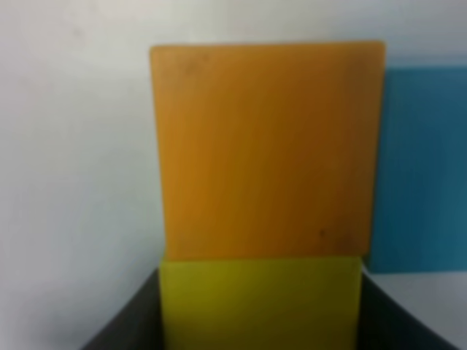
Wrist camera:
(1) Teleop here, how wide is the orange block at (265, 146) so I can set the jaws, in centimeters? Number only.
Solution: 4.7
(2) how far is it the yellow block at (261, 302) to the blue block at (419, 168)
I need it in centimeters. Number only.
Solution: 4.9
